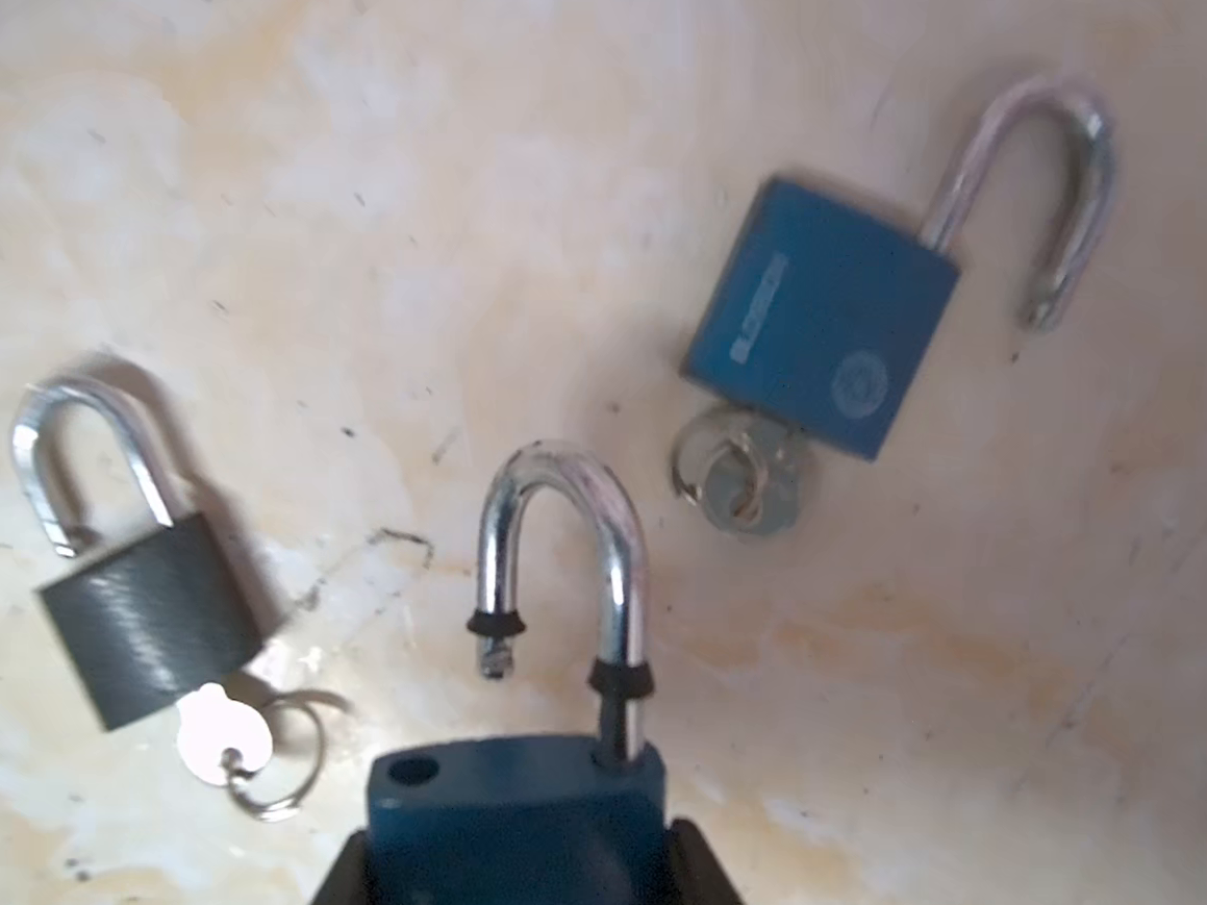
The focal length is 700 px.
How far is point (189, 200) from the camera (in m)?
0.130
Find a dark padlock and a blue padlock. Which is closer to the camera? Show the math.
Dark padlock: pixel (152, 614), depth ≈ 12.5 cm
Blue padlock: pixel (520, 832), depth ≈ 8.1 cm
Compare the depths: 8.1 < 12.5
Closer to the camera: blue padlock
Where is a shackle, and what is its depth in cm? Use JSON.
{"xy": [1040, 94], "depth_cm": 12.6}
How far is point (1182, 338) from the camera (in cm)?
13.2
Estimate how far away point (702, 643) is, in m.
0.138
